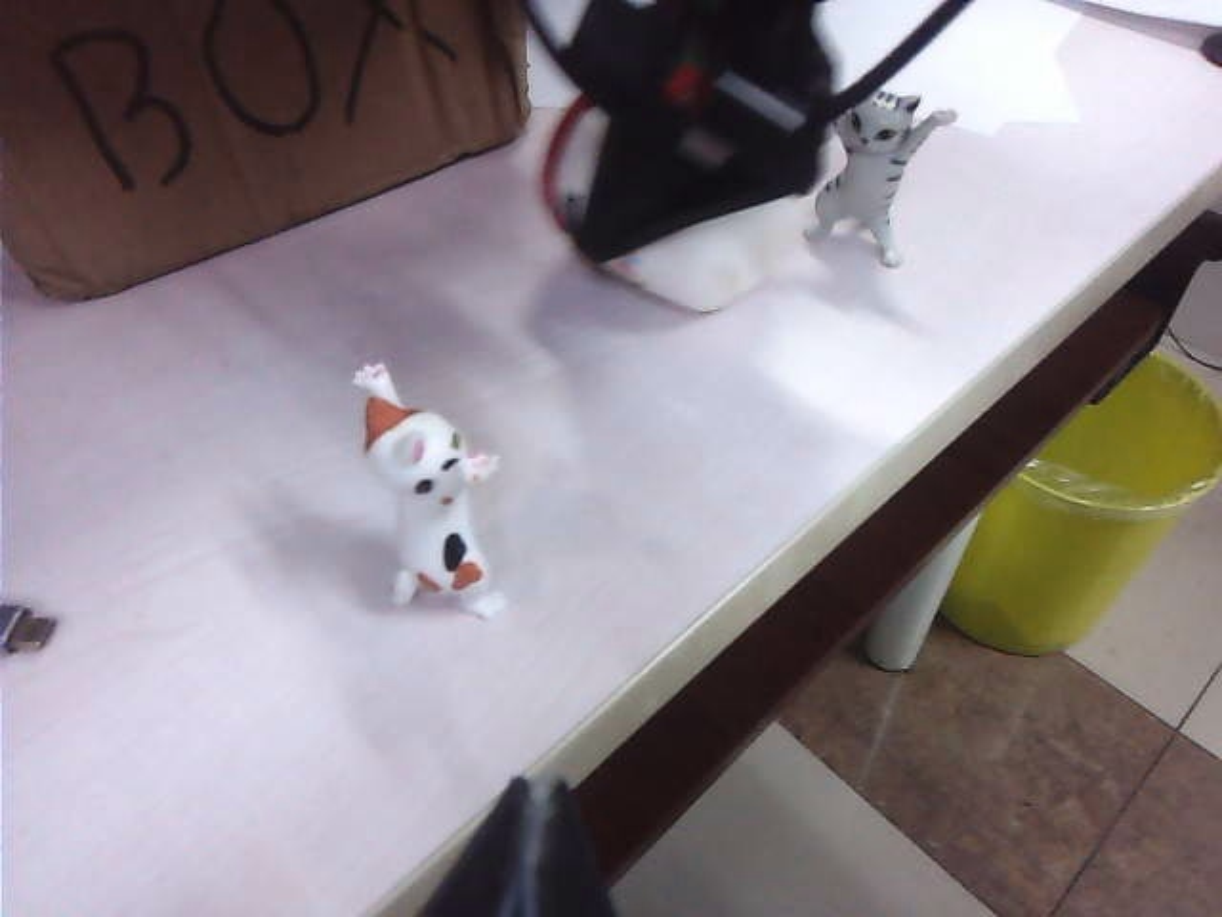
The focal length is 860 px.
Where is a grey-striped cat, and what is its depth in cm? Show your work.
Location: (873, 161)
Endpoints: (857, 222), (907, 96)
Size in pixels = √((907 - 857)² + (222 - 96)²) = 136 px
Real size ≈ 4.2 cm
Depth = focal length · real size / size in pixels = 860 · 4.2 / 136 = 26.6 cm
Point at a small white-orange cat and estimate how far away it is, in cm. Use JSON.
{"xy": [430, 497], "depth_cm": 18.0}
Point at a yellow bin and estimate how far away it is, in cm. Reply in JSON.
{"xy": [1089, 505], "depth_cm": 82.8}
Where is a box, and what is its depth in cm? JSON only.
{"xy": [231, 115], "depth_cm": 28.3}
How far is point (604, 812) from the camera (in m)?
0.21
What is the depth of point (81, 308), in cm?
28.9
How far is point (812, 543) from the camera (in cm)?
22.1
